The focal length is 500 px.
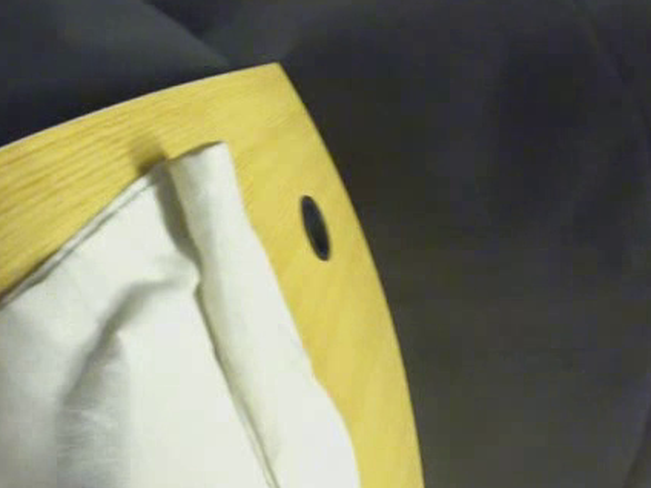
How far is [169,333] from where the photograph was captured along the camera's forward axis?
0.610 feet

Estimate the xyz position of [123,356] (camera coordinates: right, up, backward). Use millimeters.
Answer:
(-68, -43, -152)

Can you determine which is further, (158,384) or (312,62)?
(312,62)

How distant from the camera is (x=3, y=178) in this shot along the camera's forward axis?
5.99 inches

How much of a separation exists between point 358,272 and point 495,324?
197mm

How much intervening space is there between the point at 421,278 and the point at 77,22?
1.592 ft

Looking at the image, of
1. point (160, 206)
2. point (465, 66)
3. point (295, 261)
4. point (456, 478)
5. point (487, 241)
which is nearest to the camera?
point (160, 206)

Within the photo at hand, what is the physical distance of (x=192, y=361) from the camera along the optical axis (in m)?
0.196

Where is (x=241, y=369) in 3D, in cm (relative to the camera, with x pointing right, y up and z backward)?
(-3.9, -6.8, -22.8)

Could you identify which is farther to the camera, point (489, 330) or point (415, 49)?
point (489, 330)

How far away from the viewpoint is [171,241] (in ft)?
0.706

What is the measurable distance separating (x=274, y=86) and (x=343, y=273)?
22.8 centimetres

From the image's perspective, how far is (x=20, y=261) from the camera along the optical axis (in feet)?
0.476

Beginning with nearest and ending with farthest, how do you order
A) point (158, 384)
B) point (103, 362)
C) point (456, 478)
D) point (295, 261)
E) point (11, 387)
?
point (11, 387) → point (103, 362) → point (158, 384) → point (295, 261) → point (456, 478)

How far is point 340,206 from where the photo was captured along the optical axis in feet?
1.833

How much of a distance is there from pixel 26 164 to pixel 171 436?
0.450 ft

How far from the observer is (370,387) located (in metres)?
0.513

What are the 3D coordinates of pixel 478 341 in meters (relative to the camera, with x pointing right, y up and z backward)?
(0.207, -0.125, -0.614)

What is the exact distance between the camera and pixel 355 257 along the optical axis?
562 millimetres

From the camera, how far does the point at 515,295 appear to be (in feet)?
1.864

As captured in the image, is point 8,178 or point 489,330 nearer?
point 8,178

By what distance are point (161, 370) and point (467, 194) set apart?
44.7 centimetres

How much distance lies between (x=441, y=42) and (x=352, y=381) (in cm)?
39.3
